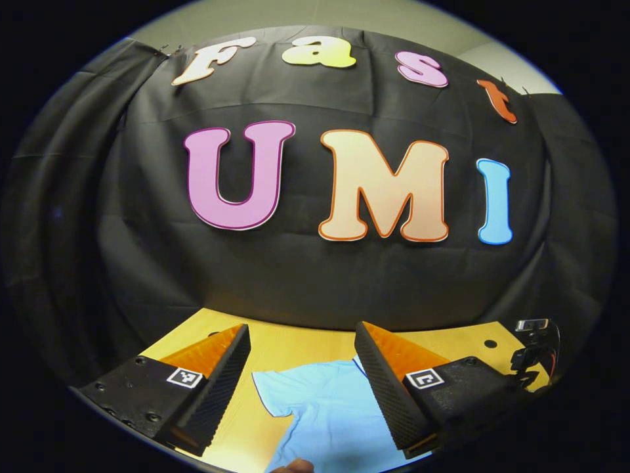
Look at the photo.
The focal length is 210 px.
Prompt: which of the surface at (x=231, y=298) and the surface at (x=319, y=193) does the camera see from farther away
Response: The surface at (x=231, y=298).

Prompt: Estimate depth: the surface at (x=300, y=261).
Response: Its depth is about 51.8 centimetres.

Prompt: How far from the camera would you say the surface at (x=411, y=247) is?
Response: 49.0 centimetres.

